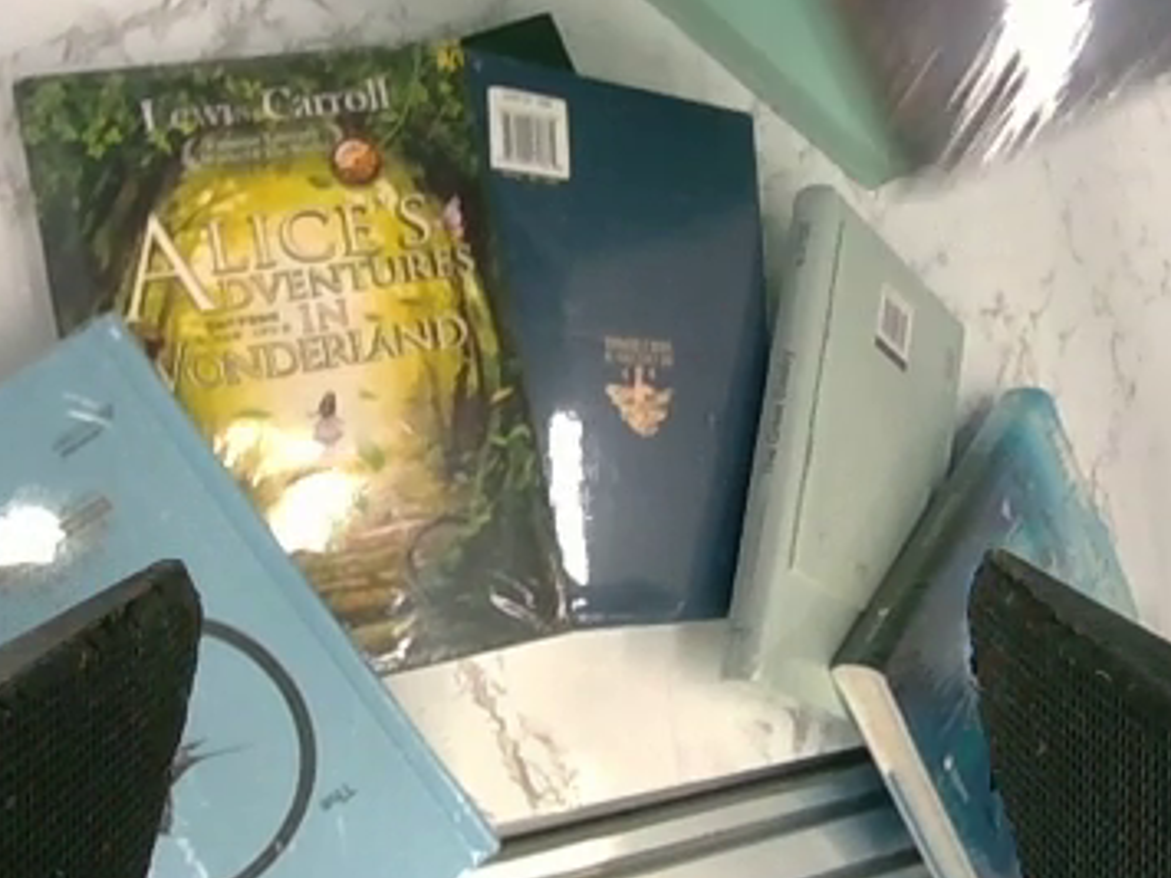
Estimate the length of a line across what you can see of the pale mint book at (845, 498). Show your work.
True span ≈ 21.1 cm
Edge pixels: (814, 705), (884, 244)
Span in the image = √((884 - 814)² + (705 - 244)²) = 466 px
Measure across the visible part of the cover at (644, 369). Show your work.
True span ≈ 21.3 cm
Edge pixels: (609, 87), (675, 619)
Span in the image = √((675 - 609)² + (619 - 87)²) = 536 px
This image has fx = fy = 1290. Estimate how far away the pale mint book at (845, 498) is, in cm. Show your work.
Distance = focal length × true span / span in the image = 1290 × 21.1 / 466 = 58.4 cm
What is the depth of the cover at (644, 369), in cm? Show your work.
Distance = focal length × true span / span in the image = 1290 × 21.3 / 536 = 51.3 cm
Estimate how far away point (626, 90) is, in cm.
52.2
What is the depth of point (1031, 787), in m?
0.128
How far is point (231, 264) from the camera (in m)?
0.430
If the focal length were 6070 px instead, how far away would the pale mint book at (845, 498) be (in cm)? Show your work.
Distance = focal length × true span / span in the image = 6070 × 21.1 / 466 = 274.8 cm
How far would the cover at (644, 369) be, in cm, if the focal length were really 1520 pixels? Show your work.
Distance = focal length × true span / span in the image = 1520 × 21.3 / 536 = 60.4 cm
